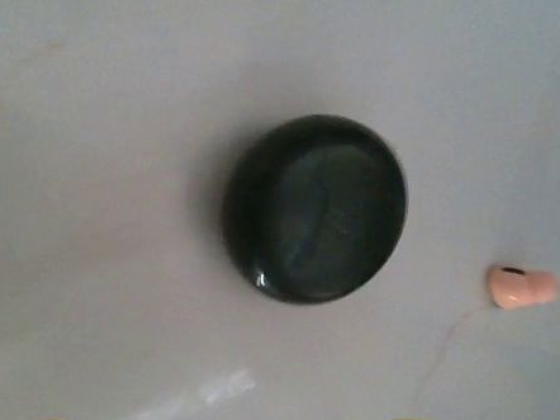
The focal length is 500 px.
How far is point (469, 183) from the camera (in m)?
0.174
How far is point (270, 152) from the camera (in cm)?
11.4
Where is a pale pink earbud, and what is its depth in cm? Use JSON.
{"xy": [515, 287], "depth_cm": 18.0}
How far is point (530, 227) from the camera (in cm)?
19.6
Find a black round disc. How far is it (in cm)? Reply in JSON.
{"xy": [314, 203], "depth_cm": 11.5}
